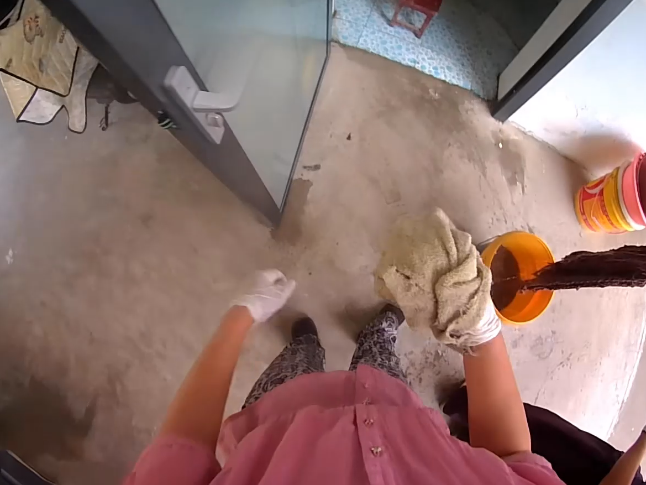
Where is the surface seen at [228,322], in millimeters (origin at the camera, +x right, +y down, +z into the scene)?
(-126, 109, 439)

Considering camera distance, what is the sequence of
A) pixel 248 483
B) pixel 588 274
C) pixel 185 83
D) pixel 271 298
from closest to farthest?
pixel 248 483 < pixel 185 83 < pixel 271 298 < pixel 588 274

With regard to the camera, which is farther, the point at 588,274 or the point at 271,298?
the point at 588,274

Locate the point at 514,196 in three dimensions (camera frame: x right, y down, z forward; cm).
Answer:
(90.6, -21.1, 141.0)

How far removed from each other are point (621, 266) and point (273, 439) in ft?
2.67

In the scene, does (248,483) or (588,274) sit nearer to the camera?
(248,483)

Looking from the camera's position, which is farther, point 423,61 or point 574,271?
point 423,61

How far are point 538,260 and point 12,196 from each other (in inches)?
99.46

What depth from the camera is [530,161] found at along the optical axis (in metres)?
1.44

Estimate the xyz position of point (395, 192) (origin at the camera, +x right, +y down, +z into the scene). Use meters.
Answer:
(0.299, -0.206, 1.378)

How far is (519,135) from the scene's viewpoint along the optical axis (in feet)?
4.79

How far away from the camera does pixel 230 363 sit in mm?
411

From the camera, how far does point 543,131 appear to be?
1367mm

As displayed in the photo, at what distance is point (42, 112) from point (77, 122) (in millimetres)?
333

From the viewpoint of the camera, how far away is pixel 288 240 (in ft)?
4.39

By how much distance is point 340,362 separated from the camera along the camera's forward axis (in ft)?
4.16

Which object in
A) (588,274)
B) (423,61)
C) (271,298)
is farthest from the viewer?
(423,61)

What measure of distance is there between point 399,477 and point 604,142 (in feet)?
5.72

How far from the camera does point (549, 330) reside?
4.379 ft

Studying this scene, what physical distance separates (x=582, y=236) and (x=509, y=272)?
0.69 metres

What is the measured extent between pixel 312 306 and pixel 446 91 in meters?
1.18

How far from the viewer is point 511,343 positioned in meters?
1.37

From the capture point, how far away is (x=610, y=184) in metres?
1.10
